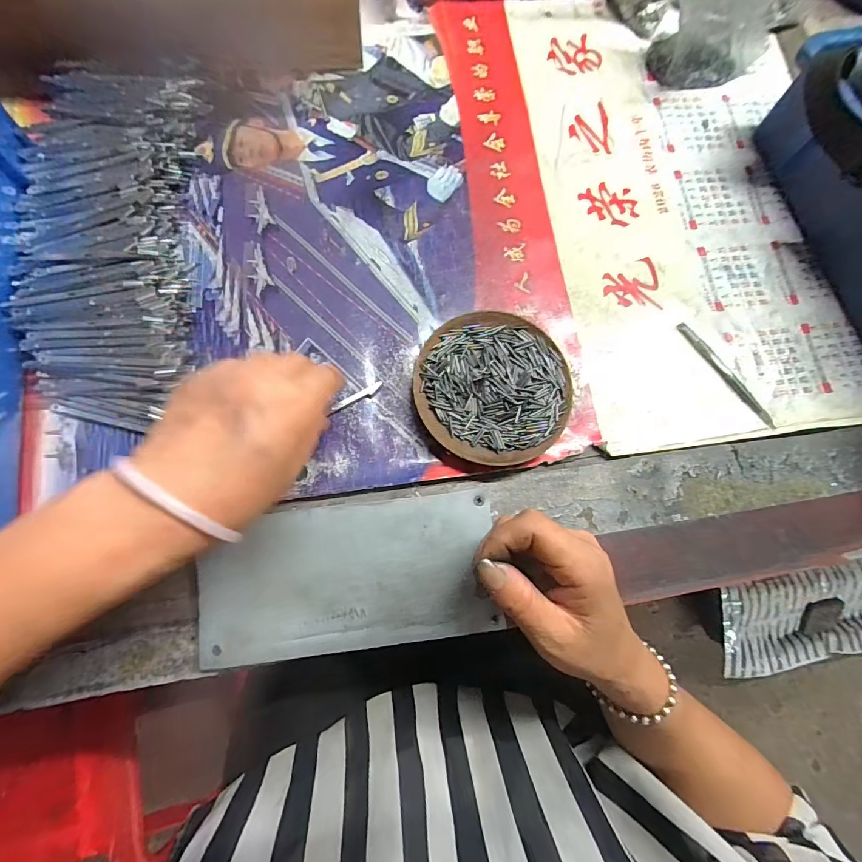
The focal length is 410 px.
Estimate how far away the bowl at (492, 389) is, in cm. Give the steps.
Opposite edges: (411, 389), (573, 389)
True size ≈ 12.3 cm
Size in the image = 573 - 411 = 162 px
Depth = focal length · true size / size in the image = 410 · 12.3 / 162 = 31.1 cm
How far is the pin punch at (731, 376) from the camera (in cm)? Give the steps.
Opposite edges: (679, 323), (774, 427)
True size ≈ 11.5 cm
Size in the image = √((774 - 679)² + (427 - 323)²) = 141 px
Depth = focal length · true size / size in the image = 410 · 11.5 / 141 = 33.4 cm
